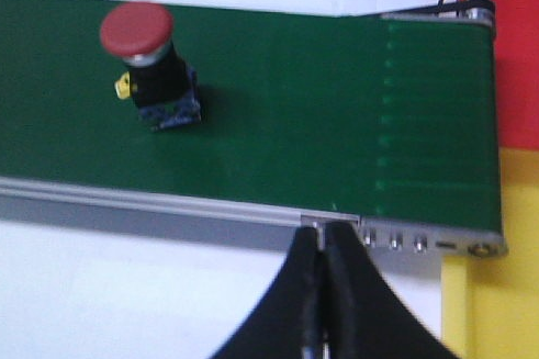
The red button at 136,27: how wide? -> Probably around 3.8 centimeters.
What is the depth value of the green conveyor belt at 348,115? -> 34.0 centimeters from the camera.
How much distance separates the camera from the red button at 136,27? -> Somewhere near 29.7 centimeters.
